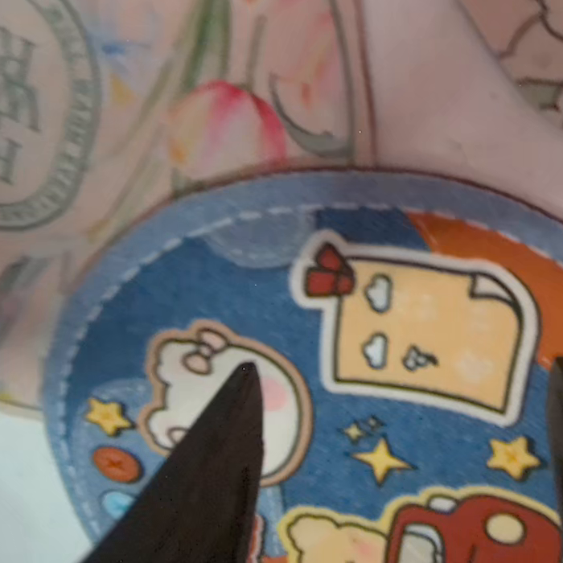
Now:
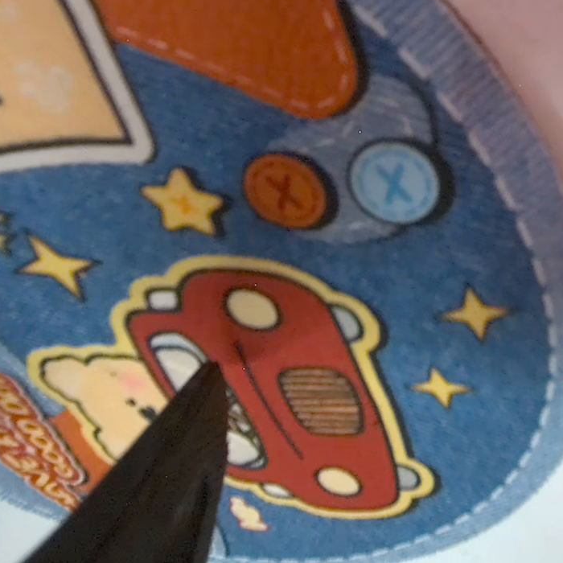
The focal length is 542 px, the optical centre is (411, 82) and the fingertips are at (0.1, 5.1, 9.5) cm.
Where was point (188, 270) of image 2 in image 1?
[478, 492]
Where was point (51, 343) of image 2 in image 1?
[322, 504]
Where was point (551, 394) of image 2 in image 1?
out of view
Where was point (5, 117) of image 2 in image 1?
[432, 373]
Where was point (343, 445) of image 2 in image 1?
out of view
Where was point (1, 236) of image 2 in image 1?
[361, 432]
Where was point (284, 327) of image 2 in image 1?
[519, 547]
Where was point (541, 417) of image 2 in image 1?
out of view
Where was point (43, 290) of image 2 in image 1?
[353, 471]
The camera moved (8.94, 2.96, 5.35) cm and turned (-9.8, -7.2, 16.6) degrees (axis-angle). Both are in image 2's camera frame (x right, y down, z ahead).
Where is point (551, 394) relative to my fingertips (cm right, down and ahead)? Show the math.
Match in image 1: out of view, so can't triangulate
Depth by eye ≈ 9.8 cm
Right of the camera ≈ 2.6 cm
Down from the camera ≈ 5.3 cm
Offset = (right, down, depth) - fingertips = (2.6, 5.3, 9.8) - (0.1, 5.1, 9.5) = (2.5, 0.2, 0.3) cm
Is that point where the fingertips would close? maybe
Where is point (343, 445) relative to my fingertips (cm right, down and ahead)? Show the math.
Match in image 1: out of view, so can't triangulate
Depth by eye ≈ 11.6 cm
Right of the camera ≈ -1.5 cm
Down from the camera ≈ 7.3 cm
Offset = (right, down, depth) - fingertips = (-1.5, 7.3, 11.6) - (0.1, 5.1, 9.5) = (-1.6, 2.2, 2.1) cm
Is that point where the fingertips would close? no
